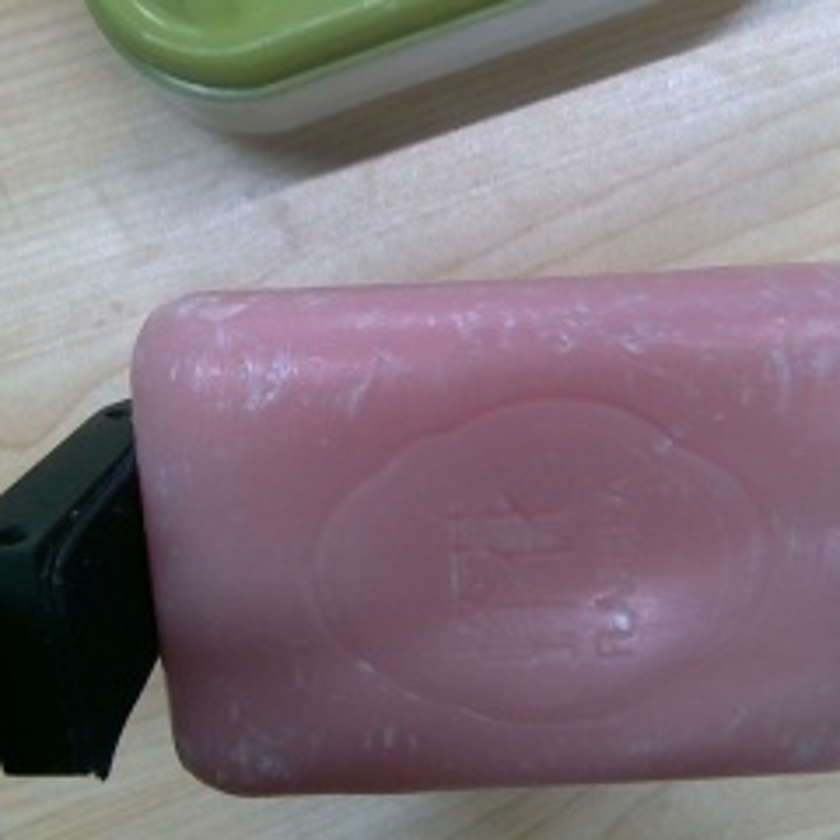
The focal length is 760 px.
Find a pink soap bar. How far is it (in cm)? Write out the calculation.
Position in the image: (533, 498)
Edges: (527, 282), (550, 782)
Span in pixels = √((550 - 527)² + (782 - 282)²) = 501 px
Real span ≈ 5.1 cm
Distance = focal length · real span / span in pixels = 760 · 5.1 / 501 = 7.7 cm
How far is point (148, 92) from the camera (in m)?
0.14
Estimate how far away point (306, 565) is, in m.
0.07
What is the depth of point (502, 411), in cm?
7.0
